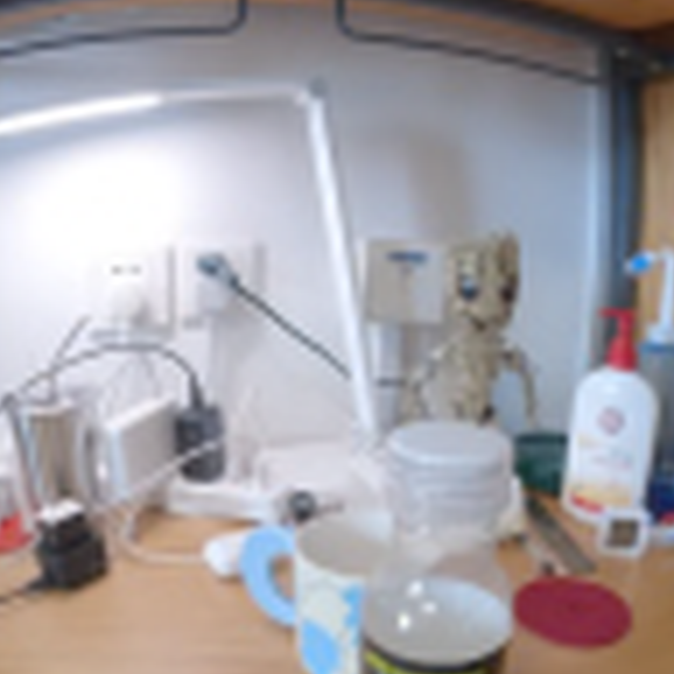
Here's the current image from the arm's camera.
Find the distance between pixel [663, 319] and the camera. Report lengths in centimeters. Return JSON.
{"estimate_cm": 57.5}
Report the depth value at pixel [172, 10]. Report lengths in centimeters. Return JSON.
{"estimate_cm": 56.2}
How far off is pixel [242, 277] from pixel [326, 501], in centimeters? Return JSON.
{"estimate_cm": 25.0}
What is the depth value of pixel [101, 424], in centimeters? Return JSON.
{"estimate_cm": 49.8}
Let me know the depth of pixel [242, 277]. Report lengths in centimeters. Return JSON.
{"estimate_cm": 63.2}
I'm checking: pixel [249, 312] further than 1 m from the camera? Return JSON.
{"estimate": false}
